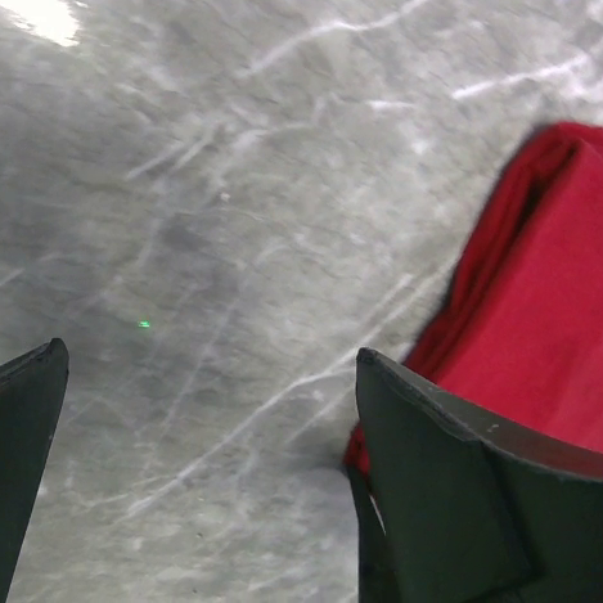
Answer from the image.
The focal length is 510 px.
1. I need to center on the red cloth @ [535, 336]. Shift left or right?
right
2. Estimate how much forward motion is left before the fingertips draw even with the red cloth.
7.1 cm
